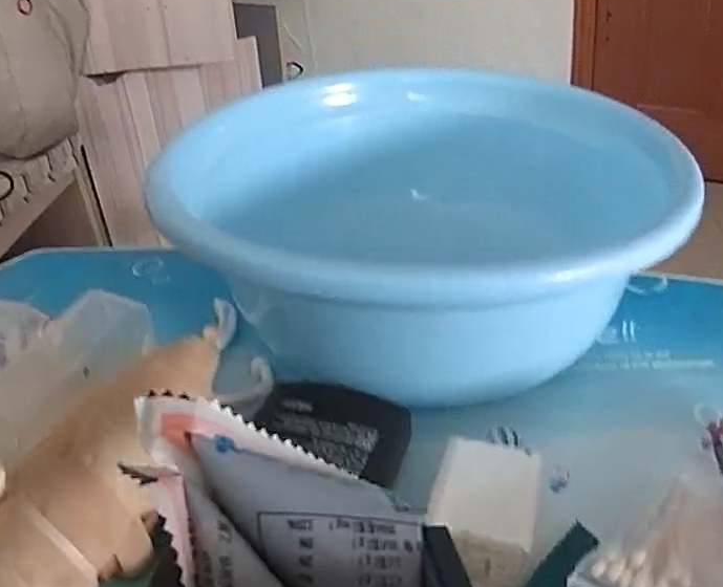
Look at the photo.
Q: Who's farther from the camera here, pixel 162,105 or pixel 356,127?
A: My answer is pixel 162,105.
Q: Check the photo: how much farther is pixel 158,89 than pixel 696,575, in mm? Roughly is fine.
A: The gap is 881 millimeters.
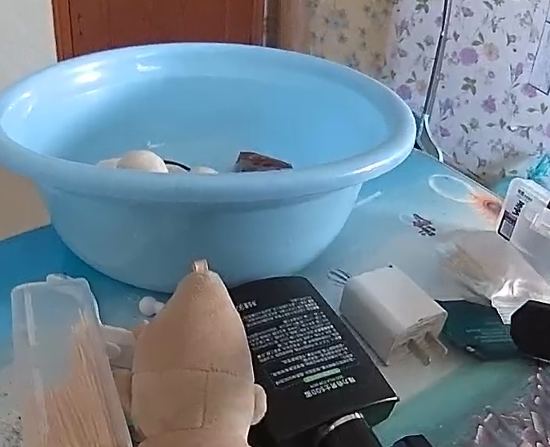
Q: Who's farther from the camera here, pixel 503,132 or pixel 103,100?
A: My answer is pixel 503,132.
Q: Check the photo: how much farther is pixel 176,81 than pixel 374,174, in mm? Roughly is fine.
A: The gap is 163 millimeters.
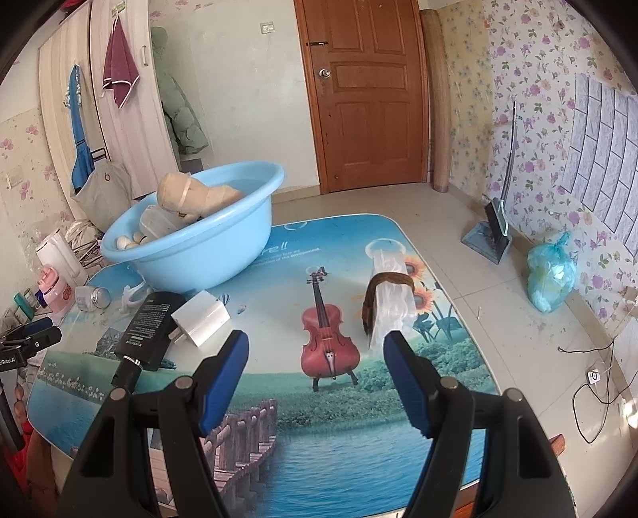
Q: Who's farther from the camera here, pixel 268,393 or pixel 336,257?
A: My answer is pixel 336,257.
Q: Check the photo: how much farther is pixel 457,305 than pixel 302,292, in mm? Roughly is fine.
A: The gap is 610 millimeters.
